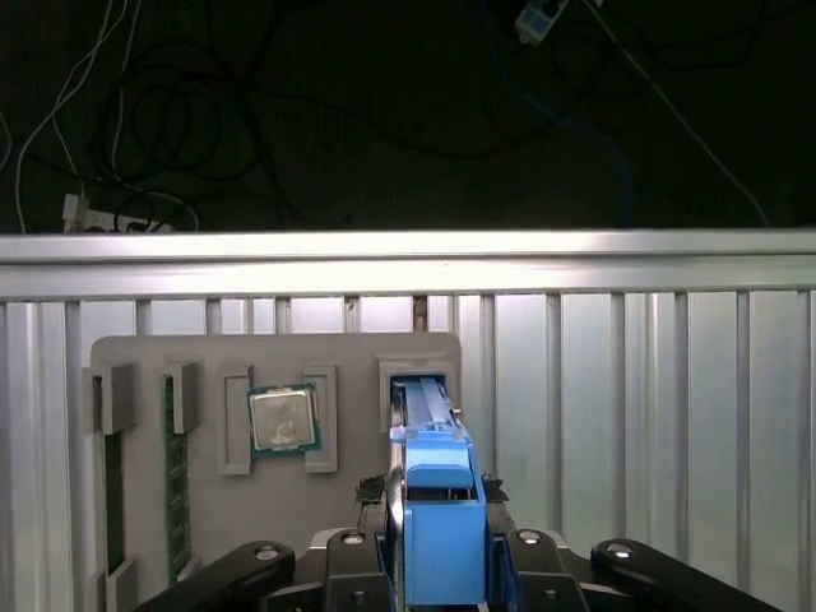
For the memory stick at (174, 473) versus the grey holder tray at (274, 364) in the camera frame, the vertical direction is down.
Pushing the processor chip at (282, 418) to the disk at (440, 542) moves it, in depth from the camera, closer
If the grey holder tray at (274, 364) were picked up and set down at the disk at (440, 542), it would have traveled across the image to the right.
Carrying the disk at (440, 542) to the processor chip at (282, 418) means a horizontal move to the left in the frame.
